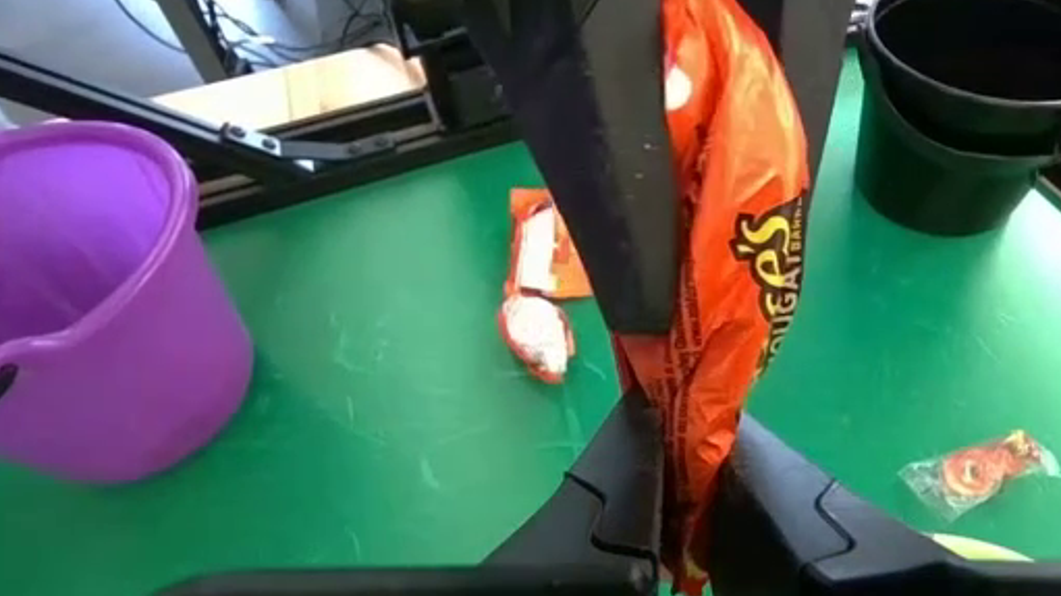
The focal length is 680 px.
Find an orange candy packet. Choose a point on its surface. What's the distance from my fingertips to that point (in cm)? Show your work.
Where the fingertips would meet: pixel (696, 433), depth ≈ 10.9 cm
Orange candy packet: pixel (698, 364), depth ≈ 8.3 cm
Ahead = object depth − fingertip depth = 8.3 − 10.9 = -2.6 cm
Right of the fingertips ≈ -0.2 cm
Down from the fingertips ≈ -1.3 cm
Total distance = √(ahead² + right² + down²) = √((-2.6)² + (-0.2)² + (-1.3)²) = 2.9 cm
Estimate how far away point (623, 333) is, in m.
0.089
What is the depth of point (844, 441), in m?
0.361
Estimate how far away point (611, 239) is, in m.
0.082
